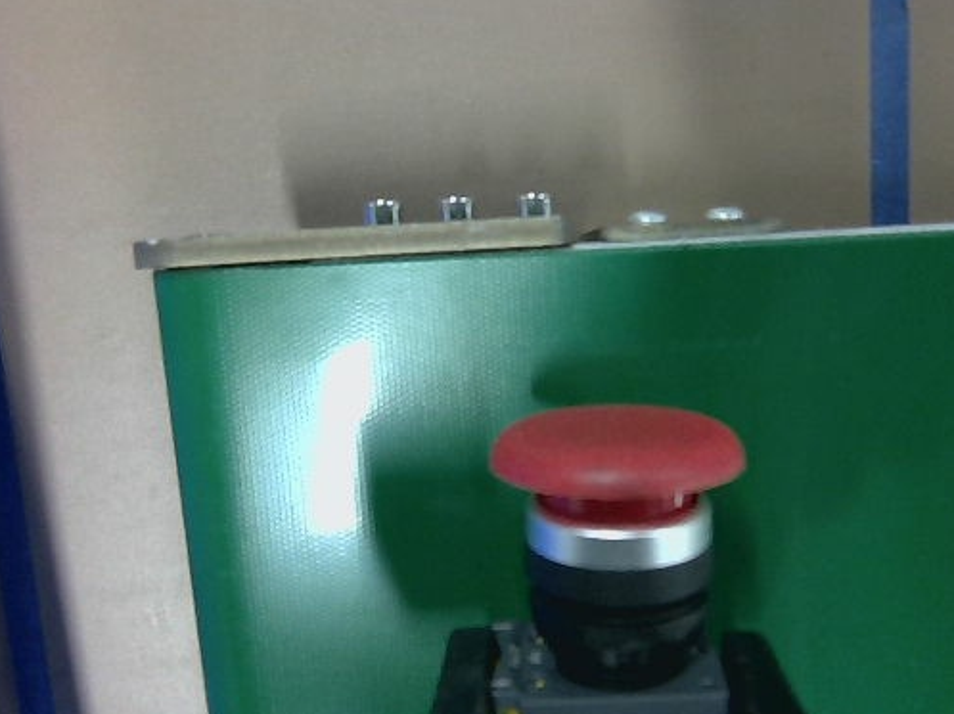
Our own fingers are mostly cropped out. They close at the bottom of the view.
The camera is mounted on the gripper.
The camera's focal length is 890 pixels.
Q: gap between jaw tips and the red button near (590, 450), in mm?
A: Estimated at 47 mm.
